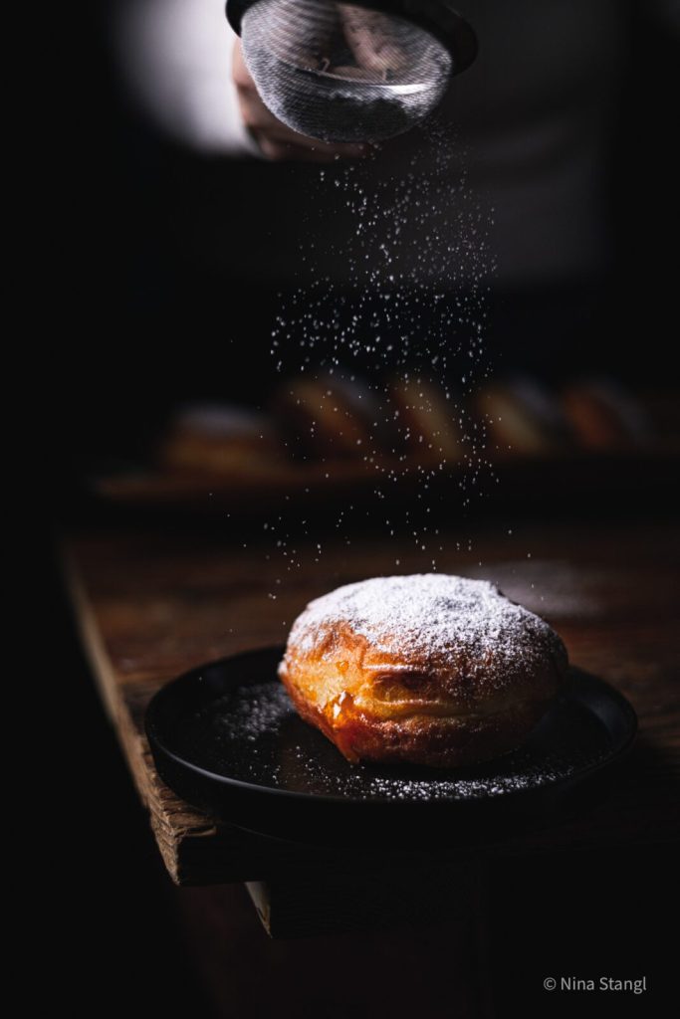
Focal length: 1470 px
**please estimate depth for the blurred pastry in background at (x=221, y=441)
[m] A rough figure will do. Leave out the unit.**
1.1

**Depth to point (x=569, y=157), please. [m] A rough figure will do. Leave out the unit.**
1.3

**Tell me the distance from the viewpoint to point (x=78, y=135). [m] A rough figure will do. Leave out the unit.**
1.4

